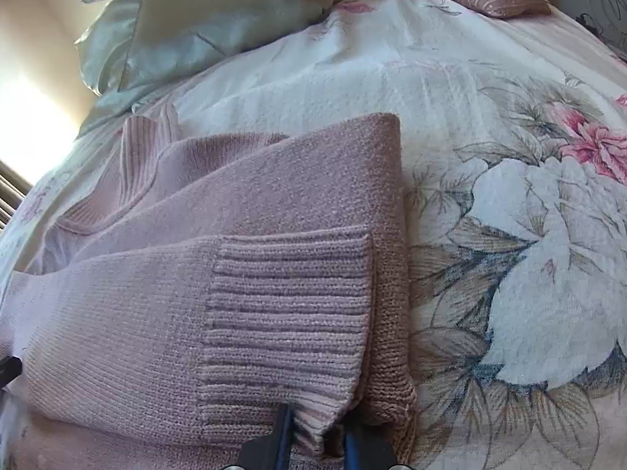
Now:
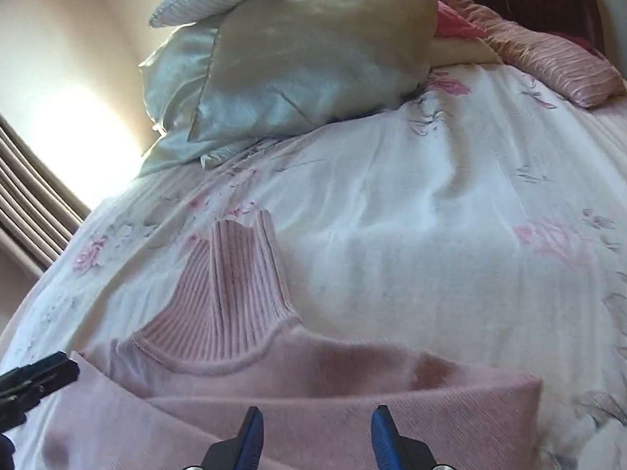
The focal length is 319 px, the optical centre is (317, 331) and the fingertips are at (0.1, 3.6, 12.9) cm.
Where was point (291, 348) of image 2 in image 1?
[168, 159]
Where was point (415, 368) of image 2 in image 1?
[268, 140]
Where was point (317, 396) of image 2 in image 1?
[186, 185]
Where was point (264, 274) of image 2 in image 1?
[162, 139]
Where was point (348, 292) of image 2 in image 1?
[227, 126]
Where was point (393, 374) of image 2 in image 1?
[248, 149]
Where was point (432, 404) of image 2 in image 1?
[279, 148]
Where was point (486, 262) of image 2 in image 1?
[349, 80]
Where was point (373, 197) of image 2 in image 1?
[263, 78]
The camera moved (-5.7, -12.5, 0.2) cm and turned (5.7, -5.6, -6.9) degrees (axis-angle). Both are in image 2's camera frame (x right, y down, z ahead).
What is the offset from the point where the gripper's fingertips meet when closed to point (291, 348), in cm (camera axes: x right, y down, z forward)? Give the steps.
Match in image 1: (168, 159)
Lens distortion: too large to triangulate
Depth by eye ≈ 20.5 cm
Right of the camera = (x - centre x) × depth / focal length = (291 - 317) × 20.5 / 319 = -1.7 cm
Down from the camera = (y - centre y) × depth / focal length = (348 - 331) × 20.5 / 319 = 1.1 cm
From the fingertips = (right, down, depth) - fingertips = (-1.7, 1.1, 20.5) - (0.1, 3.6, 12.9) = (-1.8, -2.5, 7.6) cm
Between the fingers? no
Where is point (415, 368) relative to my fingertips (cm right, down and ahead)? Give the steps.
Match in image 1: (268, 140)
Lens distortion: too large to triangulate
Depth by eye ≈ 18.2 cm
Right of the camera ≈ 5.9 cm
Down from the camera ≈ 2.2 cm
From the fingertips = (right, down, depth) - fingertips = (5.9, 2.2, 18.2) - (0.1, 3.6, 12.9) = (5.8, -1.4, 5.3) cm
Between the fingers? no
